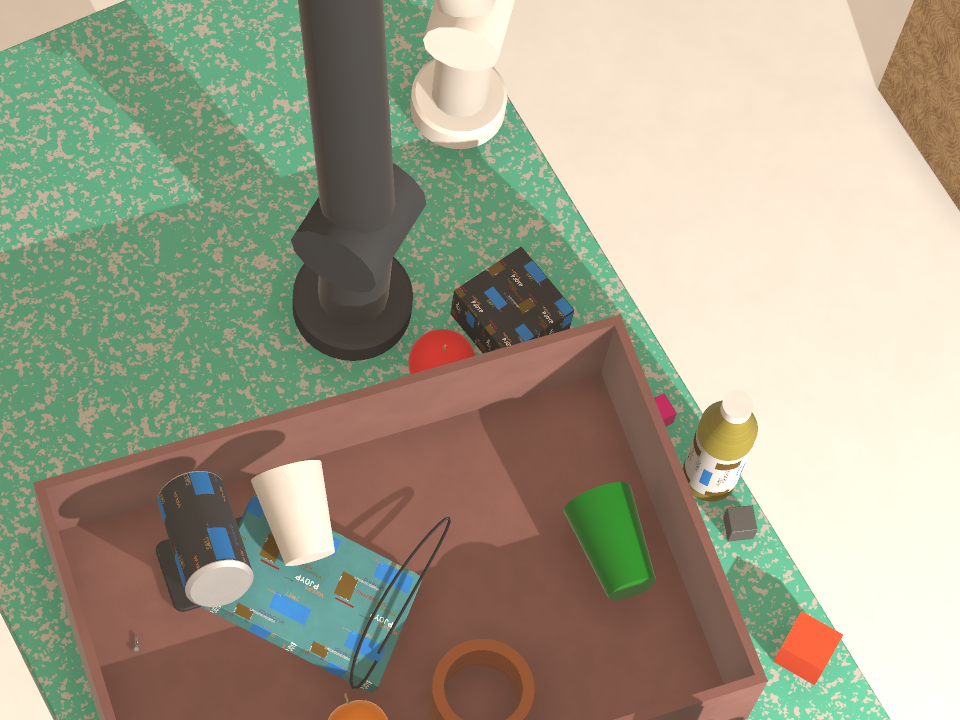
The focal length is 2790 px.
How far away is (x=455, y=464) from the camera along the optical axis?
282.0 centimetres

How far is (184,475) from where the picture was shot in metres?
2.671

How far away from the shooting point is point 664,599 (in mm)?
2777

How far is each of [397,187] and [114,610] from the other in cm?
49.8

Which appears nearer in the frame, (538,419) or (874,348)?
(538,419)

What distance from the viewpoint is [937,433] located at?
3.833 meters

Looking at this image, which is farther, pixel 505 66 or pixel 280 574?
pixel 505 66

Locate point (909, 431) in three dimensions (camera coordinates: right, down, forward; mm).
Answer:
(590, 98, 3831)

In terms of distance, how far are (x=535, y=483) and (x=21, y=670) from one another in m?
1.047

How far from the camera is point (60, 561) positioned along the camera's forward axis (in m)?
2.621

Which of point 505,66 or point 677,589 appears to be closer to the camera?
point 677,589

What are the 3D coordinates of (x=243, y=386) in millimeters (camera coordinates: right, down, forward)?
(-241, 27, 2841)

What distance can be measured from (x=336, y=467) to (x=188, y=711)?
11.53 inches

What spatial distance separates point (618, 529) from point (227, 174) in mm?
579

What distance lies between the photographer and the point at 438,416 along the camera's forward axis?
282.8cm

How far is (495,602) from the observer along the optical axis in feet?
9.061

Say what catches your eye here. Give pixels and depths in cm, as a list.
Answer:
- can [205, 539]: 261.9 cm
- box [321, 602]: 269.4 cm

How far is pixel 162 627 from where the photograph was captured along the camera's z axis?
272.5 cm
